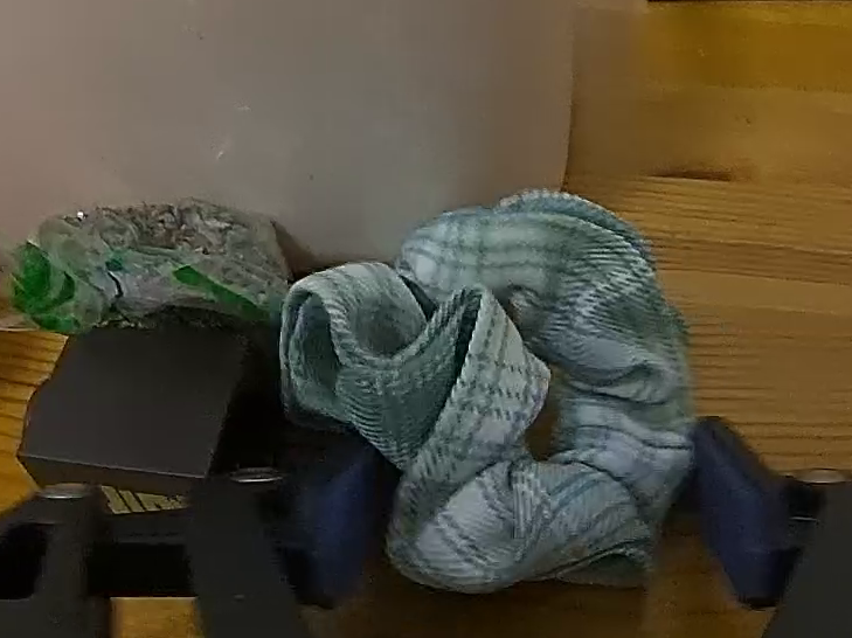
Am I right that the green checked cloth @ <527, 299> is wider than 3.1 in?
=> No
